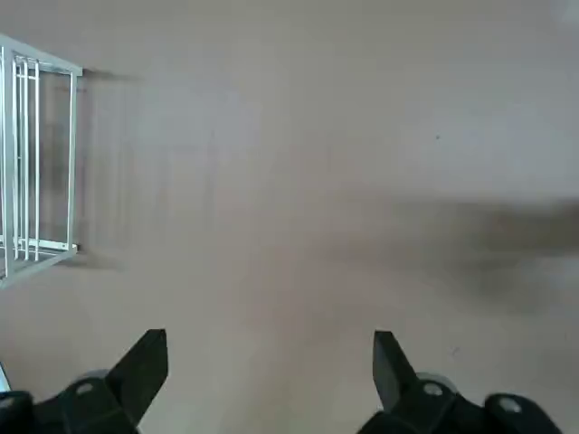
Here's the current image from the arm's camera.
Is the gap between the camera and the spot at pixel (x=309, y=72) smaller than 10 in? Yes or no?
no
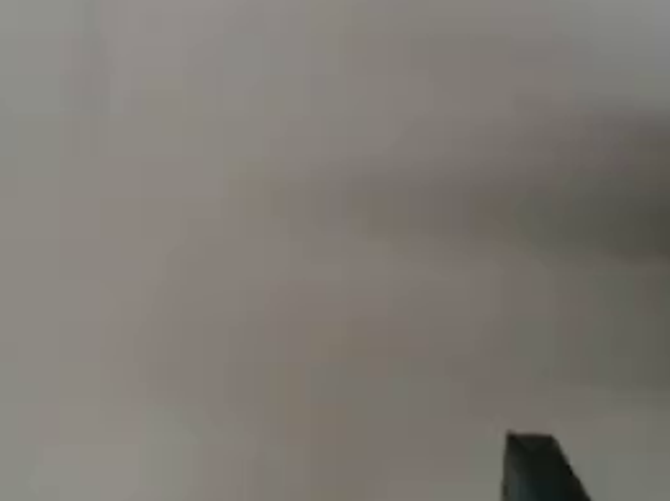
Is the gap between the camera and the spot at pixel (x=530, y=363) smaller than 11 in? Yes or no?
no
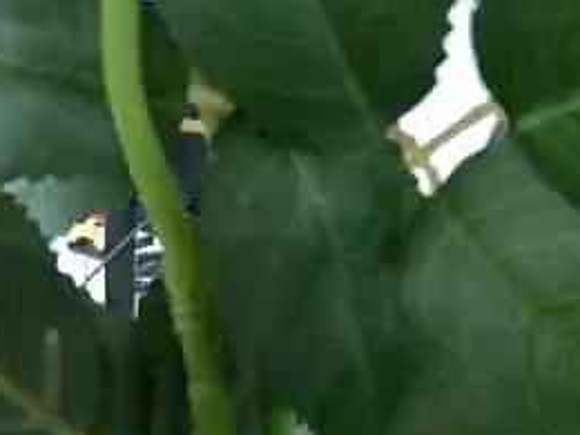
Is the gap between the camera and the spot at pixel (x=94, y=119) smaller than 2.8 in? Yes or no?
no
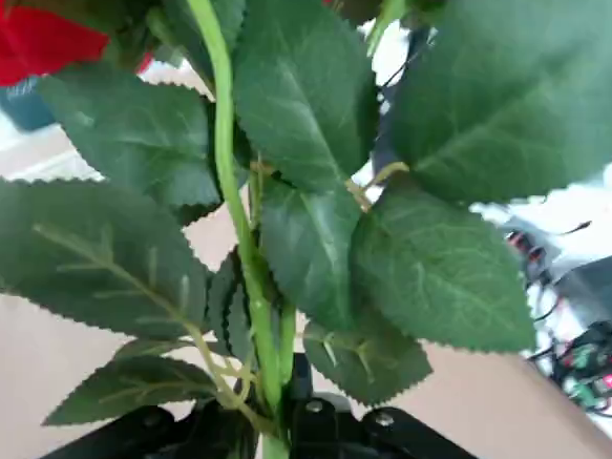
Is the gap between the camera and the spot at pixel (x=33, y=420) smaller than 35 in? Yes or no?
yes
